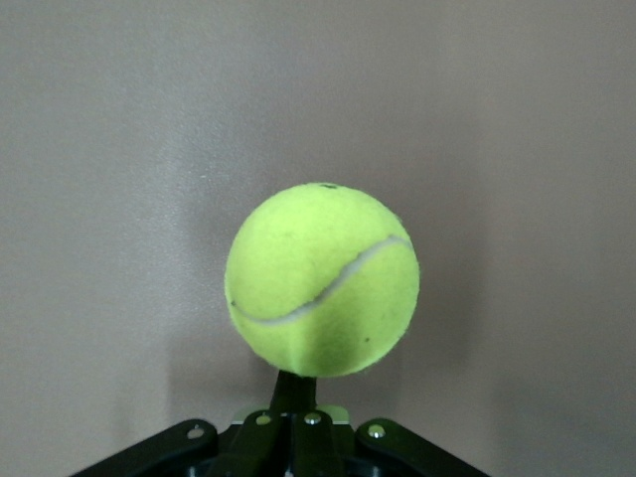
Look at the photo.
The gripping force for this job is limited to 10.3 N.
<question>Is the gap between the camera and the spot at [283, 26] smaller than 20 centimeters? Write 1 for yes and 0 for no.</question>
<answer>1</answer>
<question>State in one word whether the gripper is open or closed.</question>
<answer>Closed</answer>
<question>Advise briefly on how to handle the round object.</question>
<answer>Grip it firmly around its middle so it can't roll.</answer>
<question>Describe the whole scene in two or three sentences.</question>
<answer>A bright yellow-green tennis ball with a pale curved seam sits at the tip of a black gripper. The gripper's dark arms and metal screws show at the bottom of the view. Behind them is a plain, slightly shiny grey surface with soft shadows.</answer>
<question>Quick one: the spot at [50, 441] or the ball near [322, 282], which is farther out from the camera?</question>
<answer>spot at [50, 441]</answer>
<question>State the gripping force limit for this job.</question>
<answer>10.3 N</answer>
<question>For this image, determine the depth of the spot at [604, 276]. Use cm.</question>
<answer>17.1</answer>
<question>Which is more close to camera, the spot at [93, 368] or the spot at [277, 303]?</question>
<answer>spot at [277, 303]</answer>
